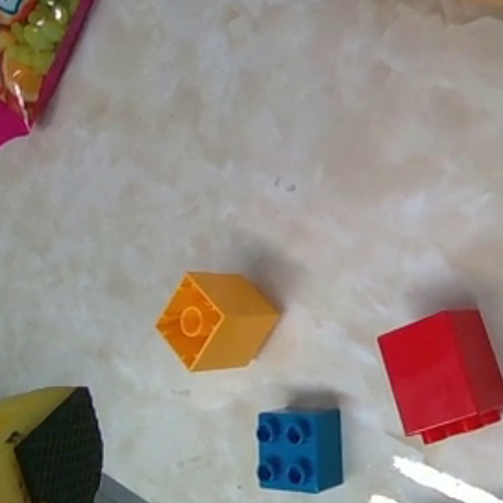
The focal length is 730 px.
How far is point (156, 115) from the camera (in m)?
0.42
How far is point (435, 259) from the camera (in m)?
0.31
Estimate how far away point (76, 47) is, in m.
0.47
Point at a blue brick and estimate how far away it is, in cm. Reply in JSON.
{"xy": [300, 453], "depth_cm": 30.7}
